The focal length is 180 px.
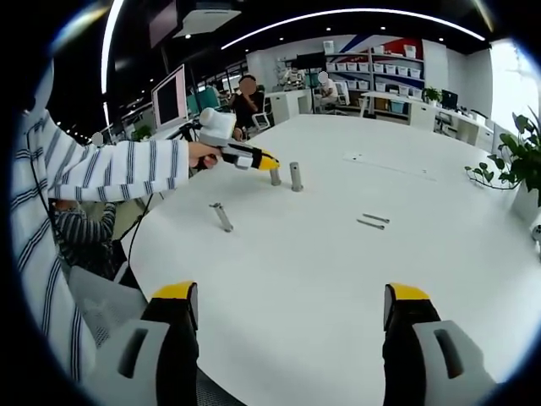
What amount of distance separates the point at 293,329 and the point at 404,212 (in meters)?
0.29

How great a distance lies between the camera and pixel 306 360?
0.15 meters

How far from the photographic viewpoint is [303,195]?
38.8cm

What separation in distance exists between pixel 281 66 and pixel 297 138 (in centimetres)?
570.4

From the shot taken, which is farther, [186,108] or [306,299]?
[186,108]

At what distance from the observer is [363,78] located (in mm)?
3468

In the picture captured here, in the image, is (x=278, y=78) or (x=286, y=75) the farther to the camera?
(x=278, y=78)

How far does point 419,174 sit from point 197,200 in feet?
2.02

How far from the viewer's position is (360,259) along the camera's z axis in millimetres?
245

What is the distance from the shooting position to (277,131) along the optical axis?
80.6 cm

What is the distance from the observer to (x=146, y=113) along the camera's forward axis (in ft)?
11.50

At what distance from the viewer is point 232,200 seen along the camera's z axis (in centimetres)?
41.7

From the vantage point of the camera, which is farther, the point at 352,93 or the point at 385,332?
the point at 352,93

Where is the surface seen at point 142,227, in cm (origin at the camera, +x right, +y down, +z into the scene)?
(-39.9, 5.9, 39.4)

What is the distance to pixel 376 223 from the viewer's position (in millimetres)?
292

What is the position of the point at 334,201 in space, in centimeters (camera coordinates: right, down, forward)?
(10.6, -1.1, 35.6)

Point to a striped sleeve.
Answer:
(111,169)

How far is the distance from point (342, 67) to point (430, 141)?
477.3 centimetres
